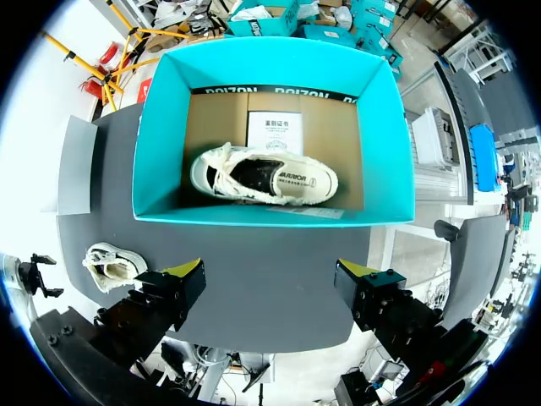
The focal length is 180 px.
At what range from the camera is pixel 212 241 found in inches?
13.71

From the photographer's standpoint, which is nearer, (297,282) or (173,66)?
(173,66)

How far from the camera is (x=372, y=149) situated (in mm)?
306

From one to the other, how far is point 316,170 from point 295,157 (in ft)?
0.16

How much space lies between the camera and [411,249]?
1.01m

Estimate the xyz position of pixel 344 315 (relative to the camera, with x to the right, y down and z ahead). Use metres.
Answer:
(0.183, 0.287, 0.356)

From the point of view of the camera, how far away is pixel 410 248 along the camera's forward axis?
1.01 meters

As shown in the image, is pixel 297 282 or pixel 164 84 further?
pixel 297 282

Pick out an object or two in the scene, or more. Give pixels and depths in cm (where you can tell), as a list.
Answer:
- shoebox wall (266, 216)
- boxed shoe (263, 176): 26.9 cm

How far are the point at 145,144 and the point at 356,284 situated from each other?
297mm

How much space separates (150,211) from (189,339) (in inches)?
15.63

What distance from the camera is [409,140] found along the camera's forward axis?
0.656ft

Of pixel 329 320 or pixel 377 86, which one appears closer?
pixel 377 86

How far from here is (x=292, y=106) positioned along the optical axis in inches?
13.55

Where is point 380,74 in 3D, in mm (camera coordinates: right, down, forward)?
(202, -236, 222)

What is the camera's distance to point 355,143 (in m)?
0.35

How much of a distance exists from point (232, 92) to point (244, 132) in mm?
105

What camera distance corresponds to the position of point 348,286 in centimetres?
9.1
